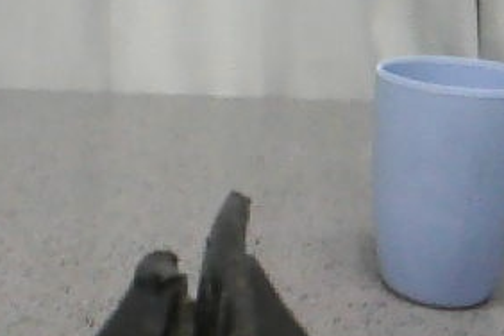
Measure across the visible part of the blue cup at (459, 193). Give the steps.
Real span ≈ 12.4 cm
Edge pixels: (457, 307), (463, 58)
Apparent span = √((463 - 457)² + (307 - 58)²) = 249 px
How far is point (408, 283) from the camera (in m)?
0.419
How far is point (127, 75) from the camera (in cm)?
80.1
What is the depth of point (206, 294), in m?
0.114
